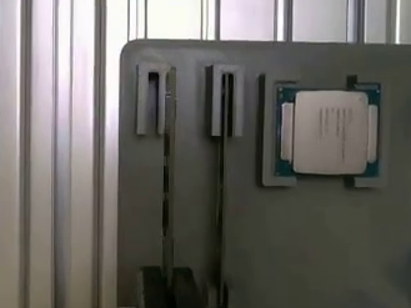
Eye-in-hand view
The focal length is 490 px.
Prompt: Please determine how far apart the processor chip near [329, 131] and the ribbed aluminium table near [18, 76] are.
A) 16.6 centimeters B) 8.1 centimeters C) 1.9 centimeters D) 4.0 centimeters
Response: A)

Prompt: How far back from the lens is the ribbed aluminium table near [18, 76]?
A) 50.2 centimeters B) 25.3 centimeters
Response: B)

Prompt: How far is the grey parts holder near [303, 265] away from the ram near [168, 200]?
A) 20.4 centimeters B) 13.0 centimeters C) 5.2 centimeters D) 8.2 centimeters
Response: D)

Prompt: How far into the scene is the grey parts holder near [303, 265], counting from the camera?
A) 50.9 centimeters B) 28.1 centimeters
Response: B)

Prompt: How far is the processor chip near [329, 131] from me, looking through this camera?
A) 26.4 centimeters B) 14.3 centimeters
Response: A)

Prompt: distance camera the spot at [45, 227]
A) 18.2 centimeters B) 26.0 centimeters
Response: B)

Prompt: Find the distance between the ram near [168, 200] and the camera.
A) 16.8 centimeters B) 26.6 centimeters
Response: B)

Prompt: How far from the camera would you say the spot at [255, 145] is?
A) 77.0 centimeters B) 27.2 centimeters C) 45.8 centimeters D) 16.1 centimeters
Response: B)

